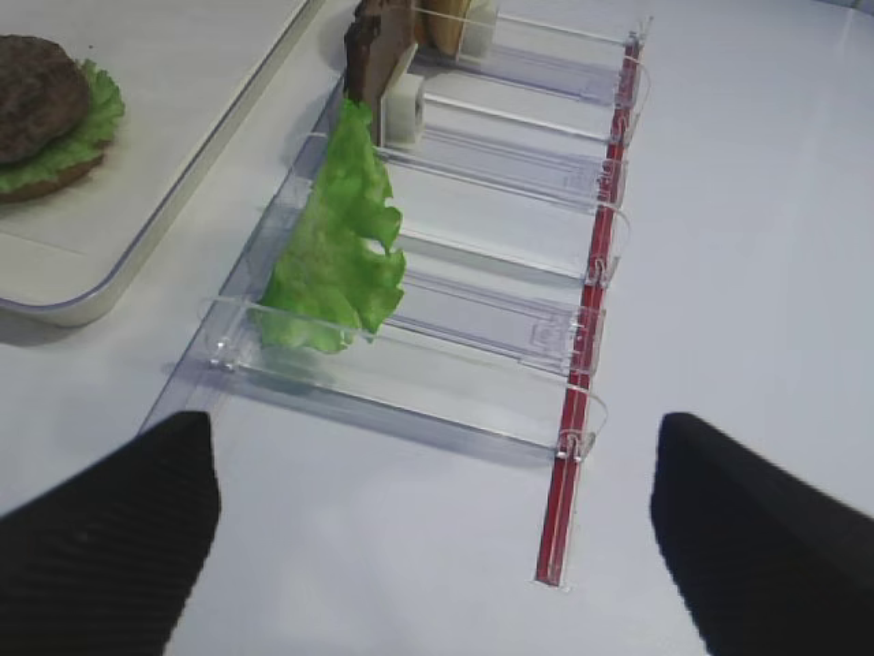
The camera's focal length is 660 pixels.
How far laterally do the gripper fingers have to travel to be aligned with the patty at <44, 85>? Tell me briefly.
About 207 millimeters to the left.

From the gripper's perspective, how far above or below its aim is the patty at <44, 85>? Tell me briefly.
That's 46 millimeters up, gripper frame.

gripper pushed 170 millimeters where it points... still short of the patty at <44, 85>? Write 1 for yes and 0 for no.
1

